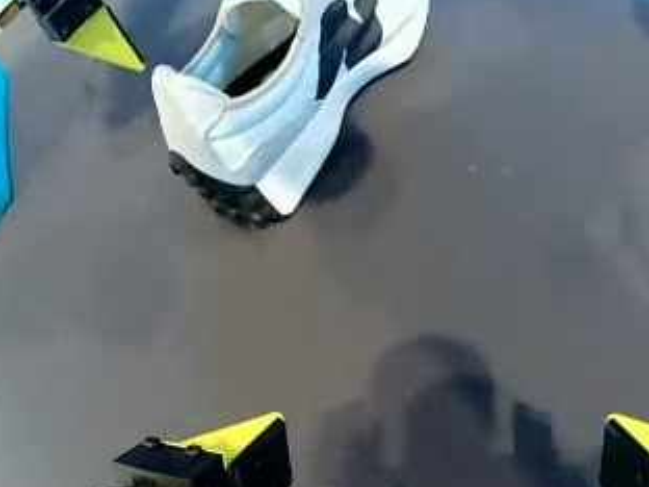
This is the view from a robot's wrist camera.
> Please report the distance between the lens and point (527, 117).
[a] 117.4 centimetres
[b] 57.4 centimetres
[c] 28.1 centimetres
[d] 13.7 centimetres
c
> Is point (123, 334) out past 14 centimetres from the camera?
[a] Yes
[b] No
a
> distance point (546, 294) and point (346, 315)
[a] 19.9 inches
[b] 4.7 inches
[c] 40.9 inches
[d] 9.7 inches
b
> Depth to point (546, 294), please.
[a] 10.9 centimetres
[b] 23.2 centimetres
b
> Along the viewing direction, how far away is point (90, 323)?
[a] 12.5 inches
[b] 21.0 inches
a
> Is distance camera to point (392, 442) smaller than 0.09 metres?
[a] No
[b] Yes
a
